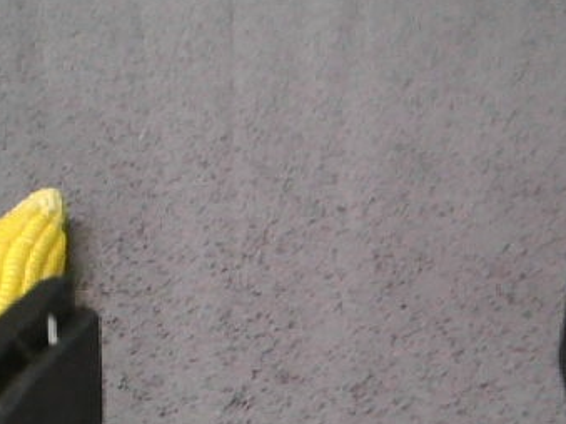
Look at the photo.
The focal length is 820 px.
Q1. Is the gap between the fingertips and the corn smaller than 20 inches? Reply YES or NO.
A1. YES

